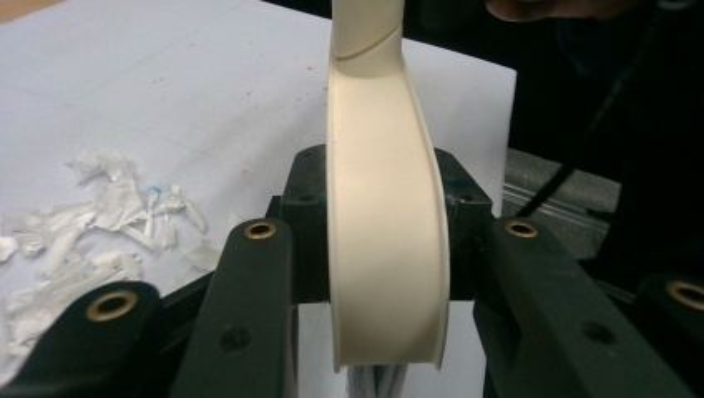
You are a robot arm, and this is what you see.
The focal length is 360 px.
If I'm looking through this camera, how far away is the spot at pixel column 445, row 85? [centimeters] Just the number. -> 38.5
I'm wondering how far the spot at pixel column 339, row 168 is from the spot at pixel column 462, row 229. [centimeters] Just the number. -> 3.2
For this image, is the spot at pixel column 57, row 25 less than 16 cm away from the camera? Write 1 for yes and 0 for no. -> 0
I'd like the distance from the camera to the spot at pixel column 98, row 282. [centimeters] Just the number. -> 19.2
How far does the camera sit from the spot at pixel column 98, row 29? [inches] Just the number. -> 14.7
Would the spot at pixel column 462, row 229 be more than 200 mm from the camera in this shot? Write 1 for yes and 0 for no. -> 0
